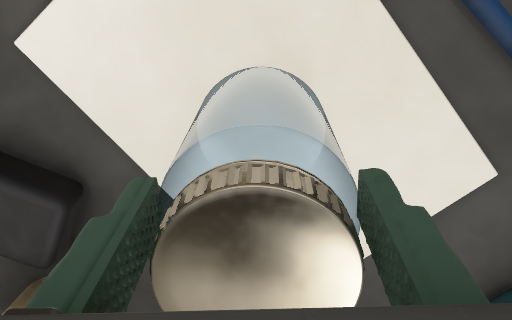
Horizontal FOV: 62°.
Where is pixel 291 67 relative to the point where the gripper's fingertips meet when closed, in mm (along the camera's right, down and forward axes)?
(20, -69, 90)

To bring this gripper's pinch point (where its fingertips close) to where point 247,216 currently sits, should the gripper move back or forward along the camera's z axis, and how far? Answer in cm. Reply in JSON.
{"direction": "back", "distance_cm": 4.6}

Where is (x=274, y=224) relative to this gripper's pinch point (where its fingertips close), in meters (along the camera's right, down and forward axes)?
(0.004, 0.004, -0.045)

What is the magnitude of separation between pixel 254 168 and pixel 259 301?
4.1cm

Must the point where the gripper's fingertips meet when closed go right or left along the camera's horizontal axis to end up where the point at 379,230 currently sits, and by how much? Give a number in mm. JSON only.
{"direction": "right", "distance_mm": 37}

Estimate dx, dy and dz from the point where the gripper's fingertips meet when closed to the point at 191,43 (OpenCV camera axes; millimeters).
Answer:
(-39, -82, 86)

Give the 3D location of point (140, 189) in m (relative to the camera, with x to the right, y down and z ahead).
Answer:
(-0.041, 0.011, 0.151)

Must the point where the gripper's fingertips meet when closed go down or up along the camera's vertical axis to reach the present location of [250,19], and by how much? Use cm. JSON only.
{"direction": "up", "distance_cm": 9.4}

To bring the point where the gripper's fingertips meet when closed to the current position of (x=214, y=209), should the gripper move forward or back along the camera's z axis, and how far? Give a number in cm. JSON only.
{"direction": "back", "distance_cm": 4.6}

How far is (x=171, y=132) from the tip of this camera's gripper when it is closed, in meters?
0.125

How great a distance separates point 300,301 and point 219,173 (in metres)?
0.046

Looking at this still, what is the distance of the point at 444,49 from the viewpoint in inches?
9.85

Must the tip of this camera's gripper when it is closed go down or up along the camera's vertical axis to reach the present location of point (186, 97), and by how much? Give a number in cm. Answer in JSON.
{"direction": "up", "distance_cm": 5.2}

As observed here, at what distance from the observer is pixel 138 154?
0.278 metres

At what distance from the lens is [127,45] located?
0.250 metres

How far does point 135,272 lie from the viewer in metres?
0.131

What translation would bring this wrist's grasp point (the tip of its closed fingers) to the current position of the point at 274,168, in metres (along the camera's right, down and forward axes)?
(0.005, -0.011, -0.038)

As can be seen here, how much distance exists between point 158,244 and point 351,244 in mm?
55

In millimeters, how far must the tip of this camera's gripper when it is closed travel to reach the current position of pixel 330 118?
119

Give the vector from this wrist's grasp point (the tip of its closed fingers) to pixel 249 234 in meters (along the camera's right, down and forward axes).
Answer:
(-0.003, 0.007, -0.043)
